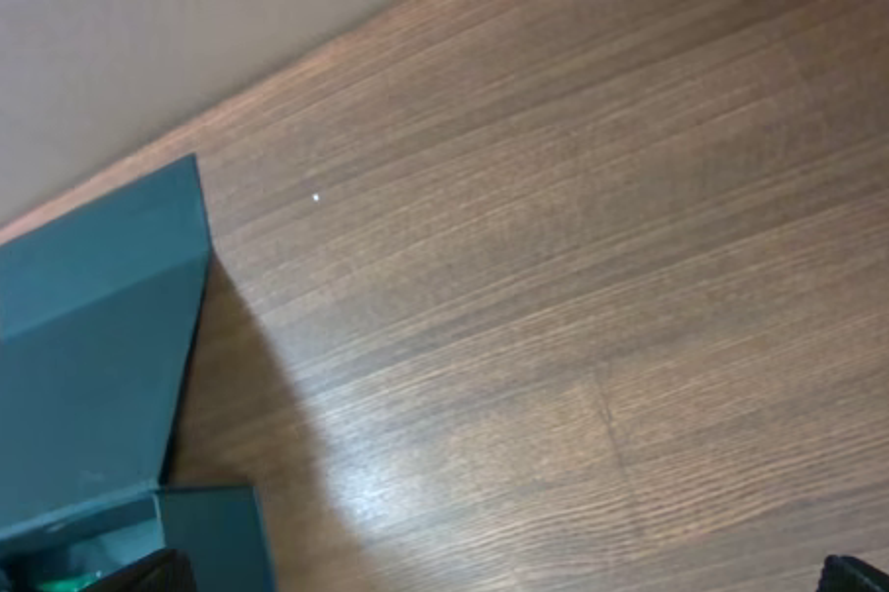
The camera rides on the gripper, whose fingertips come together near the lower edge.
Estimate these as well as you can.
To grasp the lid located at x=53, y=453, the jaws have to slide left.
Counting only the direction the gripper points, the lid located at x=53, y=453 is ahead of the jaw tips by 245 millimetres.
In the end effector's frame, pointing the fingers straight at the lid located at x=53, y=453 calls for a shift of 274 millimetres to the left and 142 millimetres down.
